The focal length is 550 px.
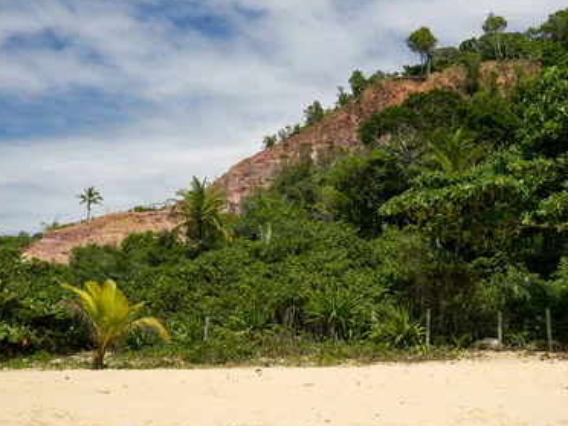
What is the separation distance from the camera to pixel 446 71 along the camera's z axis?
1993 inches

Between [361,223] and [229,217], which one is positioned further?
[229,217]

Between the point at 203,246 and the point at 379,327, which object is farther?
the point at 203,246

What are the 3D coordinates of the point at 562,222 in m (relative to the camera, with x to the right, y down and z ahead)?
(5.84, 0.19, 11.10)

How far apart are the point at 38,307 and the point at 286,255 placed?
9.41 metres

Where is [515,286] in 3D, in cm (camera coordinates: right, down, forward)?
(647, 205, 1496)

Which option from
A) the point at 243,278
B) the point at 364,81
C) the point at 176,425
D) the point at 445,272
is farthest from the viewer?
the point at 364,81

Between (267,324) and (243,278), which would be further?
(243,278)

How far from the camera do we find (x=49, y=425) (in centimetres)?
701

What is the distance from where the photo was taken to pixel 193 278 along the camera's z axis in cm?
2079

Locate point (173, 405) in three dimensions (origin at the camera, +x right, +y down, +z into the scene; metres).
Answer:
(-1.41, 2.49, 7.36)

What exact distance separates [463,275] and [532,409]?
8185mm

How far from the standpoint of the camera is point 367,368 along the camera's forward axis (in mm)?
10530

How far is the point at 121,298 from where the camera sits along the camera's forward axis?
12.0 metres

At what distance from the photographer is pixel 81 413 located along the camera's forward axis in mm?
7193

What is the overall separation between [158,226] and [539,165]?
136 ft

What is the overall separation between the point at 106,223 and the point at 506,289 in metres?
41.7

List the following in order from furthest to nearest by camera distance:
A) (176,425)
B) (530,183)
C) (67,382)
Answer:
(530,183), (67,382), (176,425)

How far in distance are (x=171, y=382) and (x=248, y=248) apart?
46.9 ft

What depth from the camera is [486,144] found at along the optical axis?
2599 centimetres

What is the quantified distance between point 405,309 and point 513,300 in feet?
9.71

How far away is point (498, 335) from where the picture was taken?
12.7 metres

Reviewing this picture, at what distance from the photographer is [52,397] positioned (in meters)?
8.11
